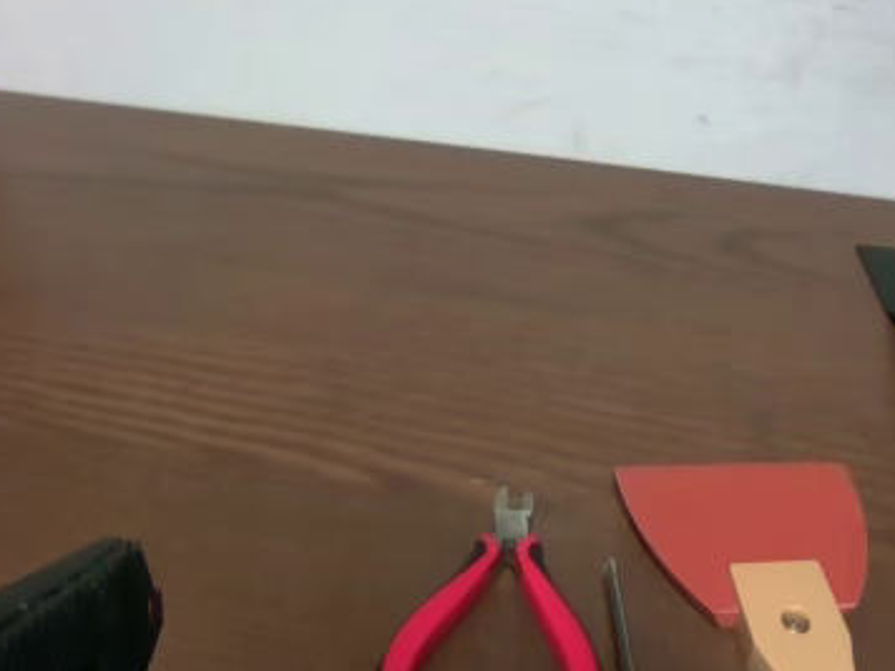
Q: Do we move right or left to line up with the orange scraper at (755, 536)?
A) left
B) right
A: B) right
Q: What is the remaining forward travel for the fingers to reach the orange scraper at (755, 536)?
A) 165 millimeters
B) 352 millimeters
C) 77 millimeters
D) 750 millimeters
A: A) 165 millimeters
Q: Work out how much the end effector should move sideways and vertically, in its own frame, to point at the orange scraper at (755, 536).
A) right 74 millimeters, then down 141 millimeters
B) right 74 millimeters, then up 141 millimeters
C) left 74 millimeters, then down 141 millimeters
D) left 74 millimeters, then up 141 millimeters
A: A) right 74 millimeters, then down 141 millimeters
